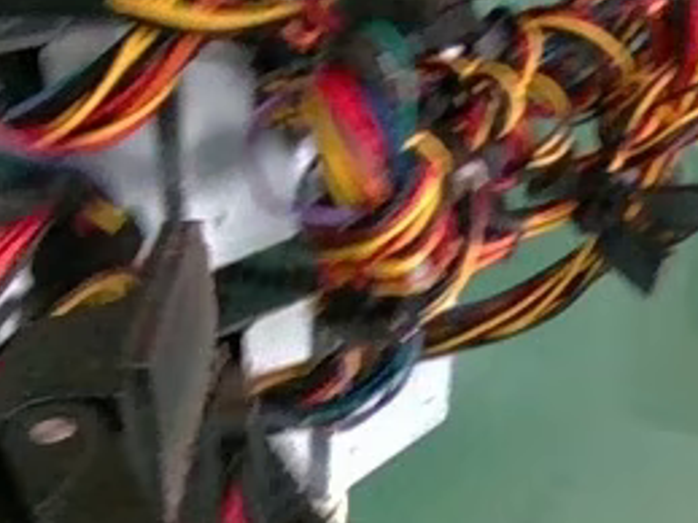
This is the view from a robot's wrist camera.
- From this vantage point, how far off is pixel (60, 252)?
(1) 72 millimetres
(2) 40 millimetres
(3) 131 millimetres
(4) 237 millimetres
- (4)
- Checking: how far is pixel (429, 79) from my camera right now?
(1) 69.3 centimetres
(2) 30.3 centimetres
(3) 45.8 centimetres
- (2)
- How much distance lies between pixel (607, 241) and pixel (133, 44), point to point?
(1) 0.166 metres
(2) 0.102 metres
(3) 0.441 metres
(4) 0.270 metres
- (1)
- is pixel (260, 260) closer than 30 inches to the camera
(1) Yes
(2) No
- (1)
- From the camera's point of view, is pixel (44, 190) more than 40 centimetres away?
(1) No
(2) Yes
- (1)
